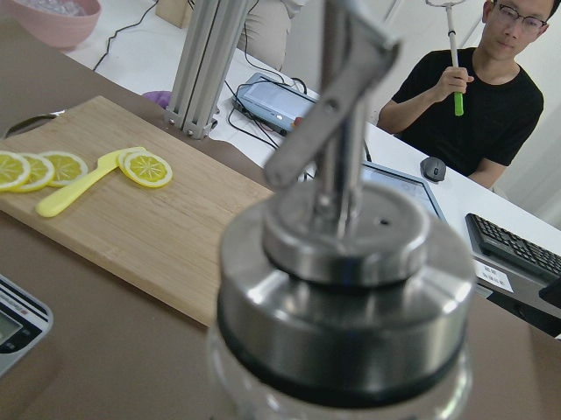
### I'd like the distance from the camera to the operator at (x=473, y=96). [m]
1.362 m

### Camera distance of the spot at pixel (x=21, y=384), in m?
0.306 m

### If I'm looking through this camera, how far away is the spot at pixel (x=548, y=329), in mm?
760 mm

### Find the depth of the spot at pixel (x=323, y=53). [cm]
14.1 cm

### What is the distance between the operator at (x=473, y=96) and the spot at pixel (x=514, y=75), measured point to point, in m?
0.148 m

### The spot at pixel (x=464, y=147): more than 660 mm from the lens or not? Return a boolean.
True

